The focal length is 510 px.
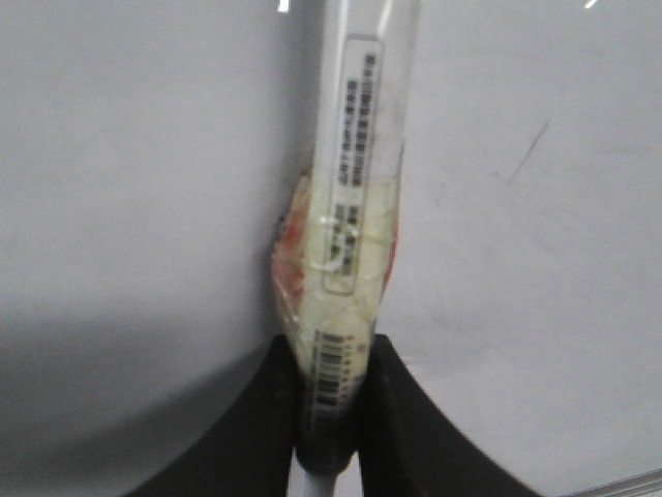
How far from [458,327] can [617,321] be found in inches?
2.01

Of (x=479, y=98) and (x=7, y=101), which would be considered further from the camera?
(x=479, y=98)

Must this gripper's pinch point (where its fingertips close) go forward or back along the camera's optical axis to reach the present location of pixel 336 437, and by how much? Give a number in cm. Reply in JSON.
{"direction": "back", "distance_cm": 1.8}

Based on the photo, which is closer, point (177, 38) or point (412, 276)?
point (177, 38)

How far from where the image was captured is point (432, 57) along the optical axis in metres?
0.113

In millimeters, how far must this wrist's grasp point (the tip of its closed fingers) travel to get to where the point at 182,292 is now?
38

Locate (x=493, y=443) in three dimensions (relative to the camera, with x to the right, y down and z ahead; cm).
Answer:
(5.1, 6.8, 16.3)

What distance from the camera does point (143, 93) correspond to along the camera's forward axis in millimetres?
102

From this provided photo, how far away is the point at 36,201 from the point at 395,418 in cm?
8.2

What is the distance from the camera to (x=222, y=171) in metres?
0.110

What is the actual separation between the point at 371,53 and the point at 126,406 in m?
0.101

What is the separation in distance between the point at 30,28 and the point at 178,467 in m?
0.082

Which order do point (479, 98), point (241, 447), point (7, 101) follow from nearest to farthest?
point (241, 447) < point (7, 101) < point (479, 98)

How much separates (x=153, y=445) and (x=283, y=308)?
6.1 cm

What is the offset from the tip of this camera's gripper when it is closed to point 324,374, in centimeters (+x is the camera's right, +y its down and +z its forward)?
(-0.1, -0.6, -2.2)

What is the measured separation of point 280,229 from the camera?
0.116 meters

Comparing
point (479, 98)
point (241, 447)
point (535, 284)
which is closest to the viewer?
point (241, 447)

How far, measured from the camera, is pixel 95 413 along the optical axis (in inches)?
4.89

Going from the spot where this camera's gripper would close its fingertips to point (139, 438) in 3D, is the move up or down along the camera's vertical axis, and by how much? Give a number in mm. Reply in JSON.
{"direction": "down", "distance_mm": 20}

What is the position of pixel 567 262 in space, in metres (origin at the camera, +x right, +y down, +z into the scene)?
(0.065, 0.010, 0.142)

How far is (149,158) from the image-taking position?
107 millimetres

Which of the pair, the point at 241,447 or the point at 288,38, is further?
the point at 288,38

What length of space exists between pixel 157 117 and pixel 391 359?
68 millimetres

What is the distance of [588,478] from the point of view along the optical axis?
0.591ft

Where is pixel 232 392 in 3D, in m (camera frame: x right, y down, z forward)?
(-0.025, 0.042, 0.130)

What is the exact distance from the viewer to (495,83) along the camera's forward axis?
0.118 m

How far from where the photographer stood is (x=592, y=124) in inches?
5.02
